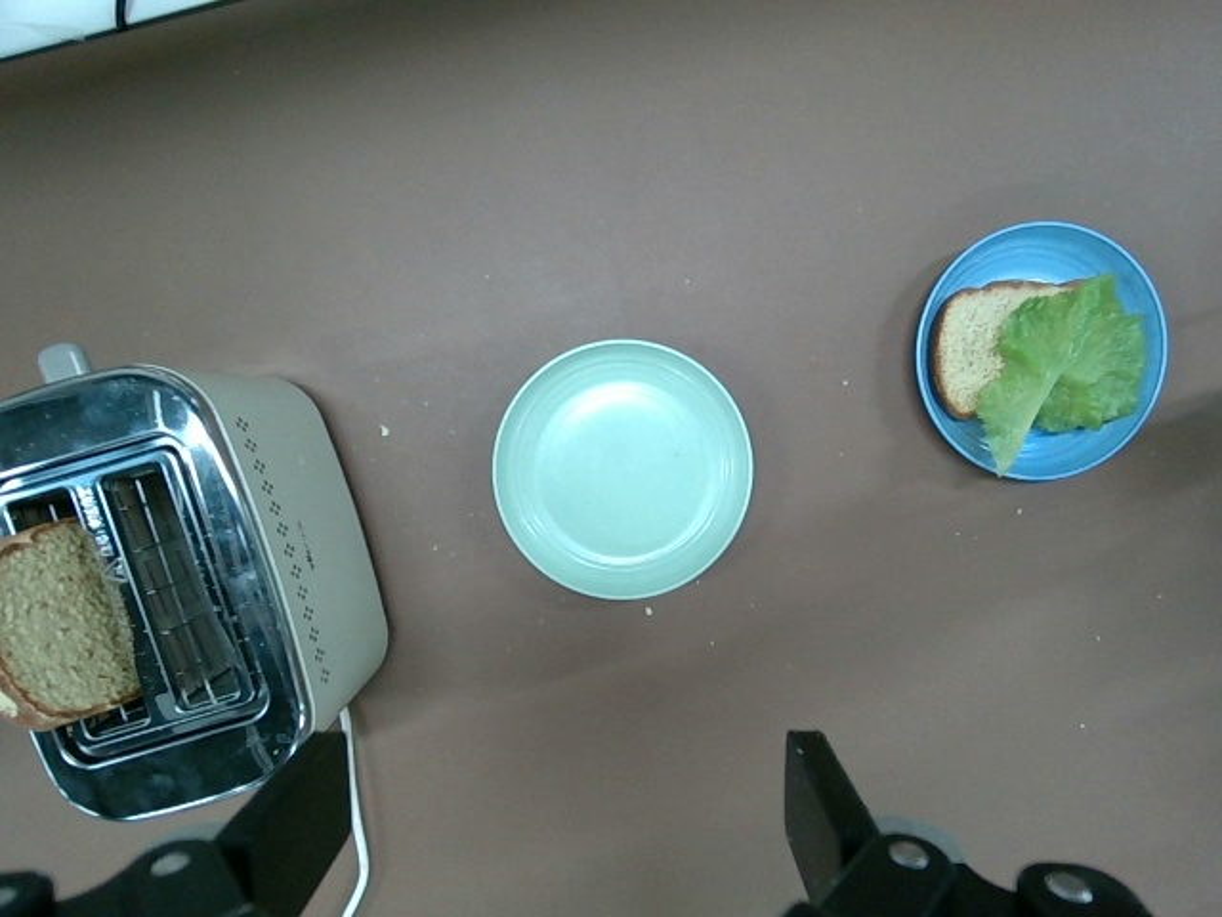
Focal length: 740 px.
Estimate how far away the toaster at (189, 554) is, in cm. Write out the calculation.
Real size ~ 24.4 cm
Edges: (161, 367), (227, 796)
Apparent size = sqrt((227 - 161)**2 + (796 - 367)**2) = 434 px
Depth = focal length * real size / apparent size = 740 * 24.4 / 434 = 41.6 cm
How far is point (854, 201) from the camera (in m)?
0.579
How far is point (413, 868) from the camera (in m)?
0.611
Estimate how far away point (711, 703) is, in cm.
60.7
